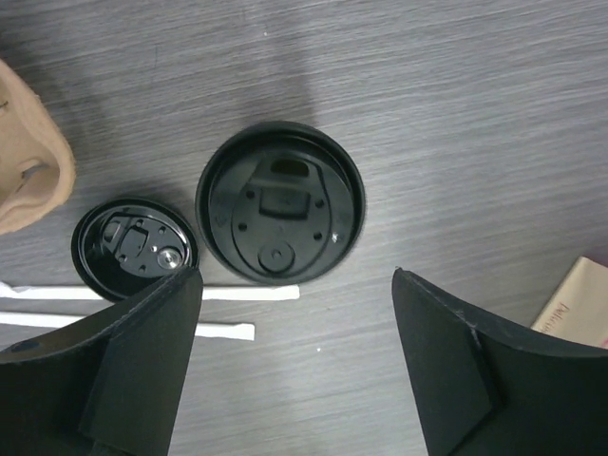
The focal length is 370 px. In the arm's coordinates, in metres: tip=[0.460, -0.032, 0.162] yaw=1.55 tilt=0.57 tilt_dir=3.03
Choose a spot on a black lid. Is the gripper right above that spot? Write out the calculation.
Black lid: at (280, 213)
Going straight down, the gripper lands at: (292, 240)
Error right in the picture: about -0.006 m
Error up in the picture: about 0.015 m
Picture right, in the arm's axes = (cos(yaw), sin(yaw)) = (cos(1.55), sin(1.55)) = (0.021, 1.000)
Picture up, in the arm's axes = (-sin(yaw), cos(yaw)) = (-1.000, 0.021)
Move = error right * picture right + error up * picture up = -0.006 * (0.021, 1.000) + 0.015 * (-1.000, 0.021) = (-0.015, -0.006) m
Target = tip + move = (0.460, -0.032) + (-0.015, -0.006) = (0.445, -0.038) m
Distance to move = sqrt((-0.015)^2 + (-0.006)^2) = 0.016 m
Lined up (within 0.02 m)? 0.016 < 0.02, so yes
